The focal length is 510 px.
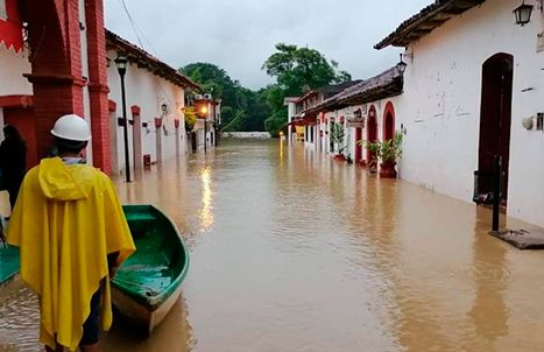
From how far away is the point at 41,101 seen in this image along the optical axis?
22.5 ft

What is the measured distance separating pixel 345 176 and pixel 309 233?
9.30 meters

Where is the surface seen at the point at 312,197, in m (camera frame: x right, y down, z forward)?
(0.97, 0.51, 12.12)

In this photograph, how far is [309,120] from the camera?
4067 centimetres

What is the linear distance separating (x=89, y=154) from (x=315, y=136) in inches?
1189

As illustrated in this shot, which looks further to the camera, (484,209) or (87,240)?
(484,209)

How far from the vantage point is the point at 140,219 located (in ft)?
20.1

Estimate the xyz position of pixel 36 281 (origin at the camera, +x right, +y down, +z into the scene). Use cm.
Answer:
(-141, 63, 313)

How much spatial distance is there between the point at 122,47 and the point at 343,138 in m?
13.9

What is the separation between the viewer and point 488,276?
5.56 metres

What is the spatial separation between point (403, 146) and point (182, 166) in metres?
10.1

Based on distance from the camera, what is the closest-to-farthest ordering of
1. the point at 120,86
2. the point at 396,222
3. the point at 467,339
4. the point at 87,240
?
the point at 87,240, the point at 467,339, the point at 396,222, the point at 120,86

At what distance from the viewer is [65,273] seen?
10.1 ft

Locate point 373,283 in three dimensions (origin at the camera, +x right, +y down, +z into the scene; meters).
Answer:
(1.07, 1.14, 5.39)

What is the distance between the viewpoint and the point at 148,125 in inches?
836

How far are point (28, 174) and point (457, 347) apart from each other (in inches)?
126

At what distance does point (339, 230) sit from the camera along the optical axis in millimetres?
8216

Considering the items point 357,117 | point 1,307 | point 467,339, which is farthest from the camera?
point 357,117

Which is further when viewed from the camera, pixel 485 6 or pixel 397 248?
pixel 485 6

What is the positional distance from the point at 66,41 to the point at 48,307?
468 cm

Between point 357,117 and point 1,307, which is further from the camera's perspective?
point 357,117

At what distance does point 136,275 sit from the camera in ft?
16.7

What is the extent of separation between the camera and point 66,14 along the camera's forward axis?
6871mm
